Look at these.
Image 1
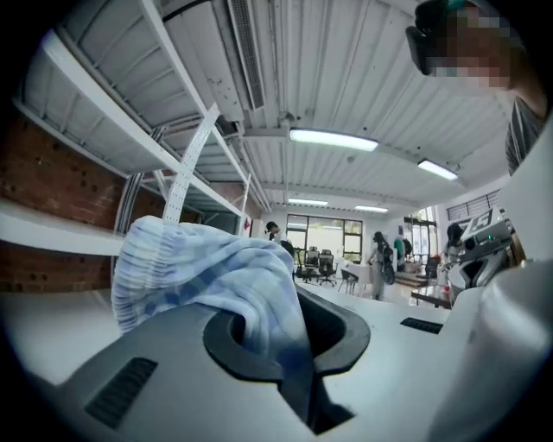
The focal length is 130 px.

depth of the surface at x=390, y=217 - 16.4 feet
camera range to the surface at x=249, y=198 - 12.6 feet
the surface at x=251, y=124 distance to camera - 6.0 feet
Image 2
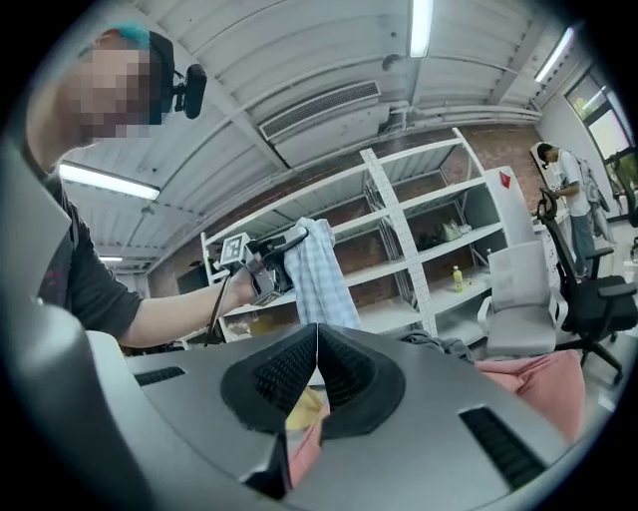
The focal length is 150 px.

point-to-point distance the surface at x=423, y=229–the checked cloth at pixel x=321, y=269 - 6.0 feet
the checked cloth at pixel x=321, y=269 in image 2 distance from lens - 0.9 feet
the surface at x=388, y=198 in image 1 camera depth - 11.6 feet
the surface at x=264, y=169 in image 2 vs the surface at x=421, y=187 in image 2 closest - the surface at x=421, y=187 in image 2
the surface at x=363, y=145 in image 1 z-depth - 4.8 feet
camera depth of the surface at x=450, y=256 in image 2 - 4.9 feet
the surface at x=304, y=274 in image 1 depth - 11.1 feet
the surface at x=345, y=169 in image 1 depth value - 8.9 feet
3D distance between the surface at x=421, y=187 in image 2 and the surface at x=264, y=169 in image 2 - 7.5 feet
